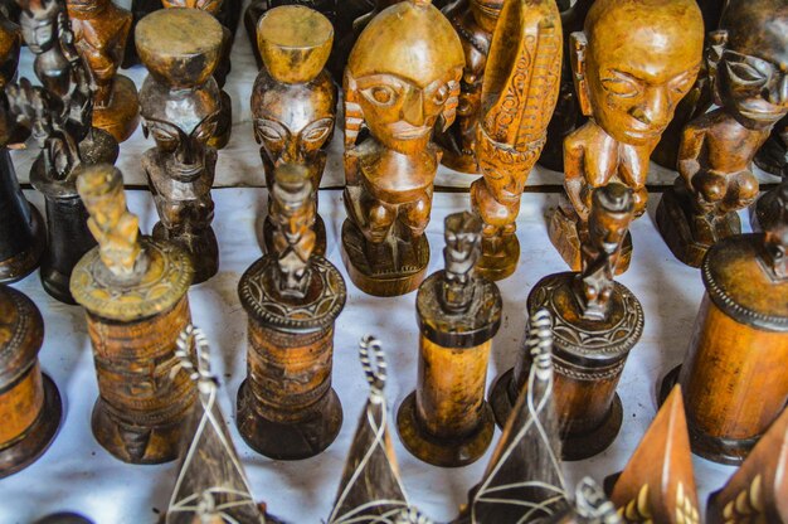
1. Estimate how far the wooden stand base seen at (290, 432) lies from the carved wooden base pedestal seen at (384, 262) in the physical scene.
1. 30.2cm 2. 19.1cm
2
2. Estimate how far point (455, 353) lies from point (131, 406) in the physical scene.
1. 23.5cm 2. 5.0cm 3. 10.9cm 4. 50.7cm
1
3. Estimate how far point (137, 345) lies from point (268, 306) in the physical scene.
1. 9.4cm 2. 19.0cm 3. 38.3cm
1
4. Say the depth of the carved wooden base pedestal seen at (384, 262).
1. 229.7cm 2. 427.8cm 3. 123.4cm 4. 66.2cm
3
5. How far back from the lens is the wooden stand base seen at (290, 432)?
1. 237.0cm 2. 110.7cm 3. 24.2cm 4. 51.8cm
2
6. Please tell me the depth of point (137, 345) as seen from the camera.
1. 24.2cm 2. 102.9cm 3. 49.9cm
2
7. Can you tell how far point (131, 406) is from the camera?
1. 106.7cm 2. 48.8cm 3. 233.2cm
1
8. Let me know the depth of point (455, 353).
1. 60.7cm 2. 104.9cm
2
